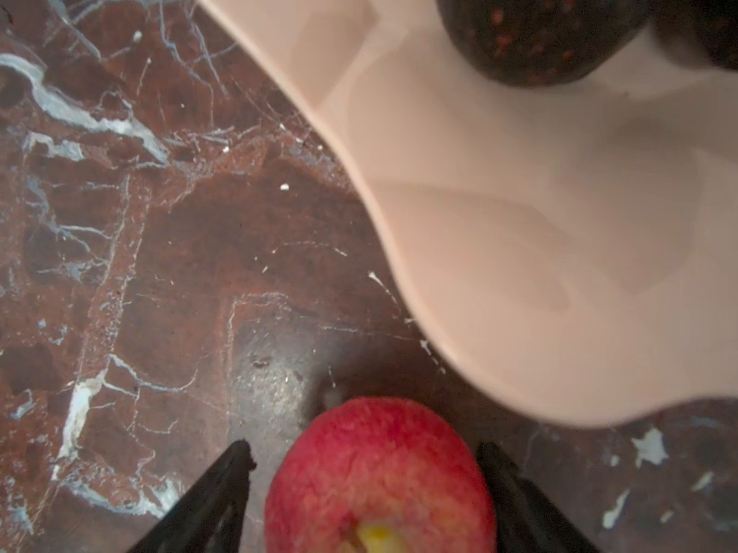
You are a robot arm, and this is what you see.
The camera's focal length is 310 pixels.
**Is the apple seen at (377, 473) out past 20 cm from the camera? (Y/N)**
N.

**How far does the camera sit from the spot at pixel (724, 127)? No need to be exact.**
9 cm.

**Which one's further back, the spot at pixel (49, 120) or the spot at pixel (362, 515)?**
The spot at pixel (49, 120).

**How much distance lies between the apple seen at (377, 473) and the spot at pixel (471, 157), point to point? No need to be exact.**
8 cm.

